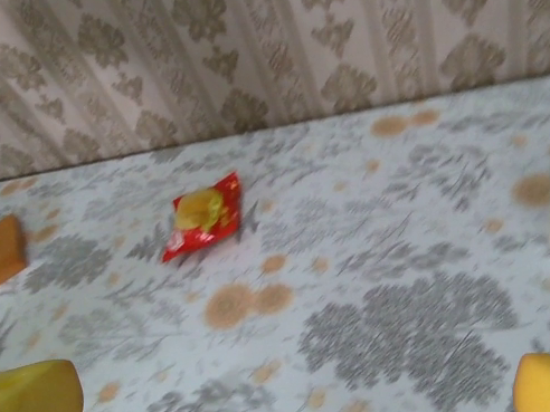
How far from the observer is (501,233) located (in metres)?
0.339

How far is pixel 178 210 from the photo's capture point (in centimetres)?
47.3

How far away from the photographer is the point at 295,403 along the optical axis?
0.301 metres

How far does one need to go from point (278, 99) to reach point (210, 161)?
0.388ft

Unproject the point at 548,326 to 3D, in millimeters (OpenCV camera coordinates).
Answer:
(180, 79, 276)

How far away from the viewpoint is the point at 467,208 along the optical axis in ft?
1.212

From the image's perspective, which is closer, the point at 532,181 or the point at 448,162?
the point at 532,181

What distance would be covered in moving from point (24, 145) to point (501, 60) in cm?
70.2

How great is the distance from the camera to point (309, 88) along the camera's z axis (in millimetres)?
543

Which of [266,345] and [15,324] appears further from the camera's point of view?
[15,324]

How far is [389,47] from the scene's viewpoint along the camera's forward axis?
487 millimetres

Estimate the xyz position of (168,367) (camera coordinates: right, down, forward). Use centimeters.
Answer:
(-8.8, 13.4, 36.1)

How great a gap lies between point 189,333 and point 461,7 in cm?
41.8

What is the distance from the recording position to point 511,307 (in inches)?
11.57

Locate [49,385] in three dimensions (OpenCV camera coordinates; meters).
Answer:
(-0.044, 0.035, 0.085)

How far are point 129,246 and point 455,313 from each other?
0.355 meters

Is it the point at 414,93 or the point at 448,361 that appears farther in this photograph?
the point at 414,93

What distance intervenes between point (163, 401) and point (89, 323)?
0.138 m

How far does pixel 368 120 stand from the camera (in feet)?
1.692

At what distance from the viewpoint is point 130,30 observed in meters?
0.537

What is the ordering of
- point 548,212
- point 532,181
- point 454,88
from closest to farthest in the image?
1. point 548,212
2. point 532,181
3. point 454,88

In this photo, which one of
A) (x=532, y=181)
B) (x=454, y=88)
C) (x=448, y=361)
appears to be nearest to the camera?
(x=448, y=361)

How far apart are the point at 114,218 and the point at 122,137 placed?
162mm
